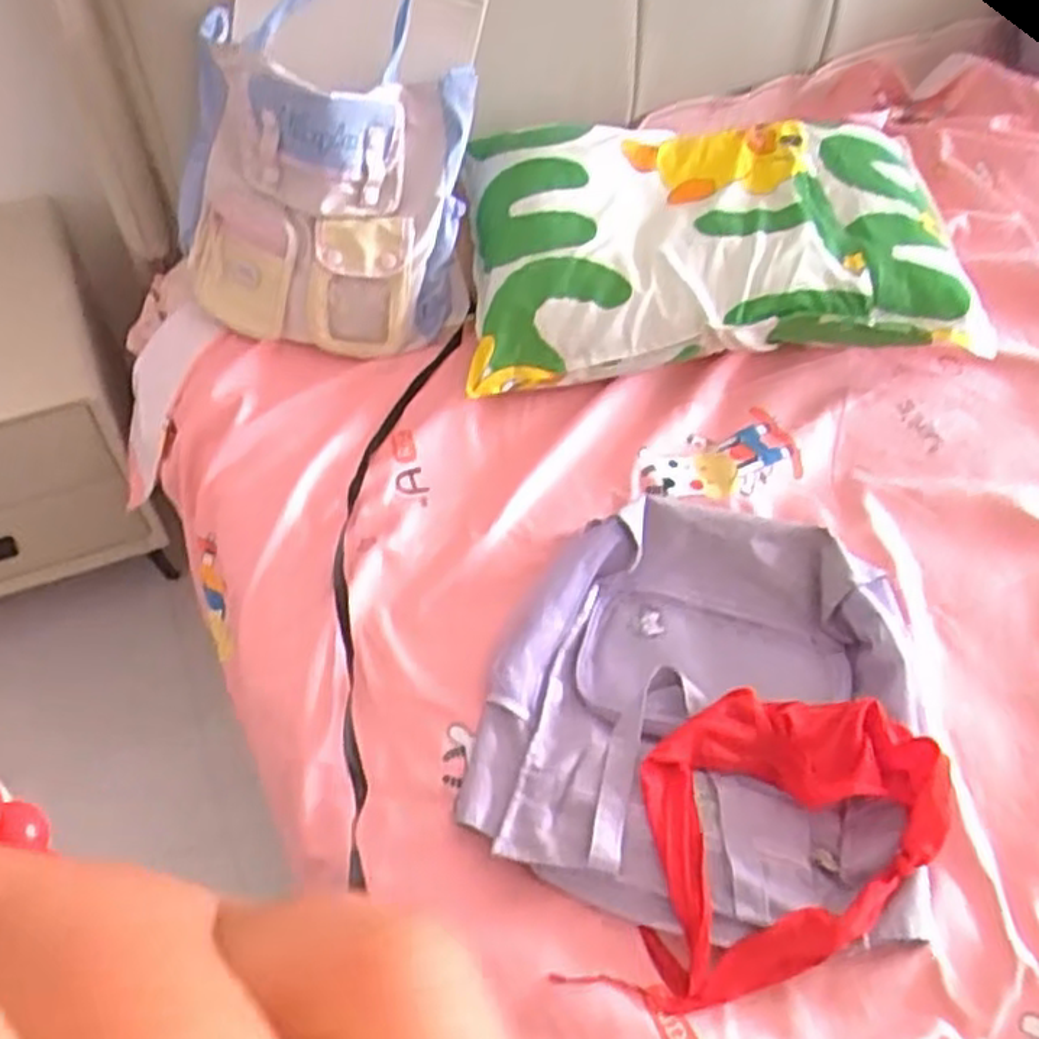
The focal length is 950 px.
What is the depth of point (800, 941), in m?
0.672
